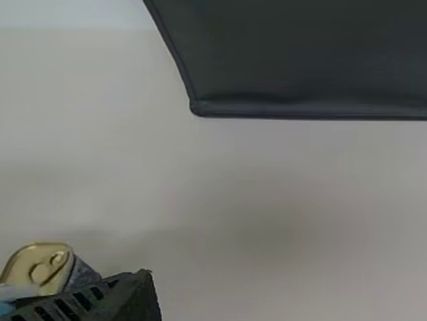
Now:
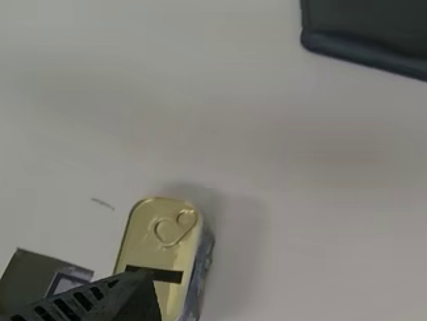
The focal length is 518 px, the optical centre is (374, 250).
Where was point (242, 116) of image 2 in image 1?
[150, 184]
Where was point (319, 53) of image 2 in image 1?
[210, 116]
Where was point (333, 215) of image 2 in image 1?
[248, 250]
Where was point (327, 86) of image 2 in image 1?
[222, 142]
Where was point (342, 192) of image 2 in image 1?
[253, 229]
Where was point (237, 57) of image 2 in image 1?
[136, 135]
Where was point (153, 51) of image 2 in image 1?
[57, 147]
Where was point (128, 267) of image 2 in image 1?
out of view
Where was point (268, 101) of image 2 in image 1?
[171, 167]
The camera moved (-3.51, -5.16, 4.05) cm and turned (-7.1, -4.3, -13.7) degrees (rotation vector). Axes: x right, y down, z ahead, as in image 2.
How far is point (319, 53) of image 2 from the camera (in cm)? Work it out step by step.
In image 1: (210, 116)
Lens distortion: small
Corrected for the turn = (210, 116) rotated by (7.1, 4.3, 13.7) degrees = (290, 17)
Shift in y = 17 − 53 = -36 px
Pixels from centre = 17 − 250 = -233 px
Depth = (focal length × move down − pixels from centre × move ahead) ÷ shift = (518 × (-5.16) − (-233) × 4.05) ÷ (-36) = (-2672.88 − (-943.65)) ÷ (-36) = -1729.23 ÷ (-36) = 48.0 cm
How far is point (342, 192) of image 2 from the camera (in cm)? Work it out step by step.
In image 1: (253, 229)
Lens distortion: small
Corrected for the turn = (253, 229) rotated by (7.1, 4.3, 13.7) degrees = (308, 142)
Shift in y = 142 − 192 = -50 px
Pixels from centre = 142 − 250 = -108 px
Depth = (focal length × move down − pixels from centre × move ahead) ÷ shift = (518 × (-5.16) − (-108) × 4.05) ÷ (-50) = (-2672.88 − (-437.4)) ÷ (-50) = -2235.48 ÷ (-50) = 44.7 cm
